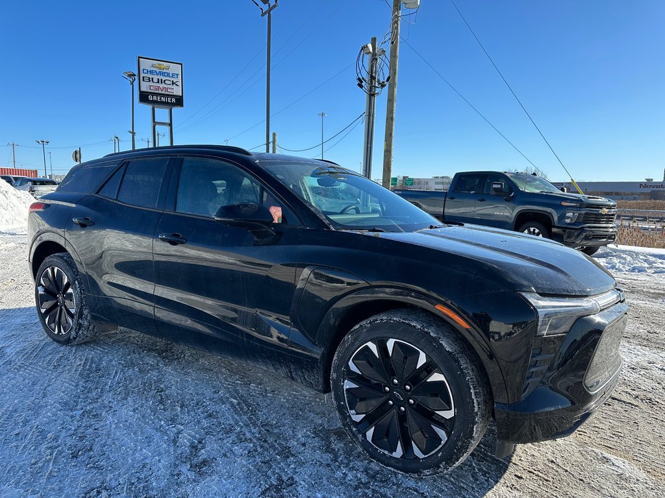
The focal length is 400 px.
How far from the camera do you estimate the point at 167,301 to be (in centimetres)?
300

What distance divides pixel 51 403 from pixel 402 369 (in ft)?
7.96

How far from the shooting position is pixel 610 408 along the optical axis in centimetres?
285

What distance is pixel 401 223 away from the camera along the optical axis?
9.62 ft

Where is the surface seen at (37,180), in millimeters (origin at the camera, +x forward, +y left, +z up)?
(25656, 18690, 4348)

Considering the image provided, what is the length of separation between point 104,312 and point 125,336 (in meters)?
0.68

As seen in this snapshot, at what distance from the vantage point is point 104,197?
3.62 meters

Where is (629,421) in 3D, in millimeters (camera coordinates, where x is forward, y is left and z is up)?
(2678, -1968, -1146)

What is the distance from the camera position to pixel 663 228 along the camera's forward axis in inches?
506

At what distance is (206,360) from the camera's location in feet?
11.5

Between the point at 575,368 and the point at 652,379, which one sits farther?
the point at 652,379

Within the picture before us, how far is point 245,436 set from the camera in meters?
2.42

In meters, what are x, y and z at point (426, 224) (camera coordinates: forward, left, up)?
(3.11, -0.73, 0.19)

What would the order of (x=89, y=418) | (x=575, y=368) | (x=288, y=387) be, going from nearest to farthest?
(x=575, y=368), (x=89, y=418), (x=288, y=387)

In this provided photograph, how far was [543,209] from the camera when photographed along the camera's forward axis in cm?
897

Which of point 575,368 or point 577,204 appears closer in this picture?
point 575,368

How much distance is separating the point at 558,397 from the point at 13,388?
3.56 m

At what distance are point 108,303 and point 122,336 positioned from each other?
2.65ft

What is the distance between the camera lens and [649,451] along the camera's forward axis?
2.37 metres

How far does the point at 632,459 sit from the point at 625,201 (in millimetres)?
53209

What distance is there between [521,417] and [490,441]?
742 mm

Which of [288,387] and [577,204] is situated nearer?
[288,387]

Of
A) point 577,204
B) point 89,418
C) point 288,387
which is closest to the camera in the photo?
point 89,418
